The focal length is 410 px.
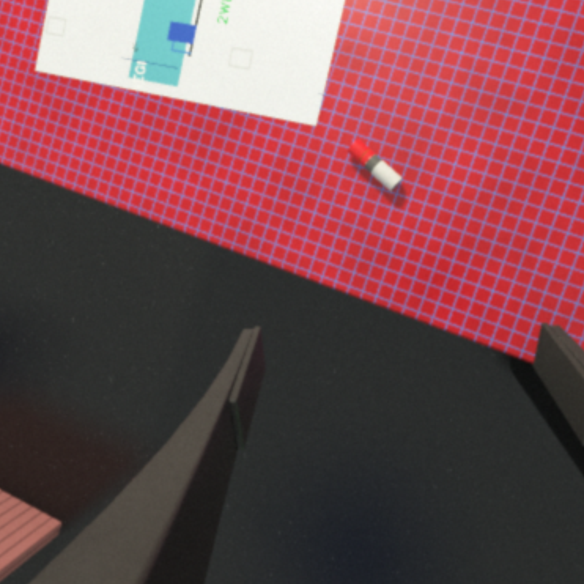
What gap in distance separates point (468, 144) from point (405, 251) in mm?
102

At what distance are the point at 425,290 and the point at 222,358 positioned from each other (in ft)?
3.326

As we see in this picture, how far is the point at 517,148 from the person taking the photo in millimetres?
302

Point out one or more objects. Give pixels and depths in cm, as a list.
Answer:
- battery (375,164): 32.5 cm

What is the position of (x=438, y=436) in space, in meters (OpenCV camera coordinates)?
(0.396, 0.385, 1.117)

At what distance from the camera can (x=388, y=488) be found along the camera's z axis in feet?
3.863

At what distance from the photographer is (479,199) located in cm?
31.6

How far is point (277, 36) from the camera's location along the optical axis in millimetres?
351

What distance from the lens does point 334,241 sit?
0.357 metres

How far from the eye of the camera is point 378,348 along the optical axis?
3.734 ft

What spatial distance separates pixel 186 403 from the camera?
133.9 cm

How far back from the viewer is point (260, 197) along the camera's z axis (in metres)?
0.373

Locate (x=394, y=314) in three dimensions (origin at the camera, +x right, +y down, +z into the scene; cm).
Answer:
(28.0, 5.7, 111.3)
